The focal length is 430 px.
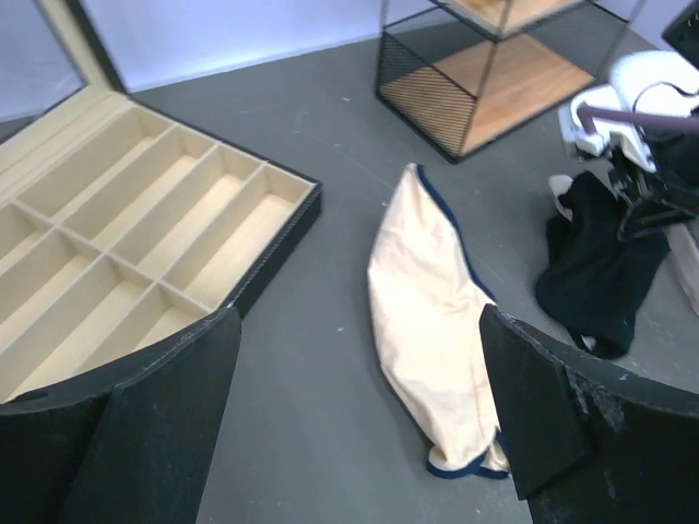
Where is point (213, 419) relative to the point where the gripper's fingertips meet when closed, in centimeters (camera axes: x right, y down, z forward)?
(-4.2, 2.6, -2.6)

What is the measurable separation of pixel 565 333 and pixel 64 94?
565 mm

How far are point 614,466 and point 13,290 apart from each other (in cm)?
45.5

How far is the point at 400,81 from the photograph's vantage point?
58.1 cm

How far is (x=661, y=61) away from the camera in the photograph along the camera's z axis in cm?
61.0

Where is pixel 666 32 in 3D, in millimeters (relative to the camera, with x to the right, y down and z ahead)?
(224, -166, 303)

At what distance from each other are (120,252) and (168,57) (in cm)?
33.6

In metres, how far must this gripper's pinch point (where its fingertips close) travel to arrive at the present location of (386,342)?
0.224

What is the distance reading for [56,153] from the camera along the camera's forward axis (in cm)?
42.5

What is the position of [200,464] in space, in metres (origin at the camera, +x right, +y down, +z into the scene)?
(-0.042, 0.054, 0.114)

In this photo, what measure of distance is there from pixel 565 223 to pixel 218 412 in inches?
17.82

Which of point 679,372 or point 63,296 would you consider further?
point 679,372

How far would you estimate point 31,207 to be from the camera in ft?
1.359

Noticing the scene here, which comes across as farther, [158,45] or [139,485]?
[158,45]

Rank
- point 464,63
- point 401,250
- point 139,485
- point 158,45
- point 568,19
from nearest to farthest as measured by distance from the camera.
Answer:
1. point 139,485
2. point 401,250
3. point 158,45
4. point 464,63
5. point 568,19

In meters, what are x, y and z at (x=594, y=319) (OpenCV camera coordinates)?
(0.228, 0.054, 0.404)

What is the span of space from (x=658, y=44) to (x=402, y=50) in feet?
1.646

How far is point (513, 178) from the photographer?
0.519 meters

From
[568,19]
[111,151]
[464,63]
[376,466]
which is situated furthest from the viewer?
[568,19]

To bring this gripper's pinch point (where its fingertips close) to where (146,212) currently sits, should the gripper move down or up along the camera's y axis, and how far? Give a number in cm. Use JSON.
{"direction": "up", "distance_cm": 6.6}

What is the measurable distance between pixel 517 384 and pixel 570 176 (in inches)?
19.40

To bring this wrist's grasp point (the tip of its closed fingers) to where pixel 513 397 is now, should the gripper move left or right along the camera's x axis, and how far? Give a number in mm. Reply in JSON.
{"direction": "right", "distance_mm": 42}

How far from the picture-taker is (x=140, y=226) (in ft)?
1.302

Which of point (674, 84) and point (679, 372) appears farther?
point (674, 84)

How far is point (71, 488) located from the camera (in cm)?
6.5

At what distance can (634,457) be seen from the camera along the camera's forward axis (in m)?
0.065

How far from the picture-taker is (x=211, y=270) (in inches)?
16.45
